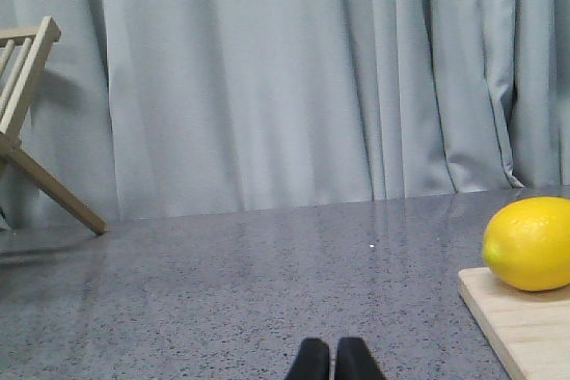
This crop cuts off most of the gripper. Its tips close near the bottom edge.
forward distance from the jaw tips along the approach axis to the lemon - 21 cm.
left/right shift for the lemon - 14 cm right.
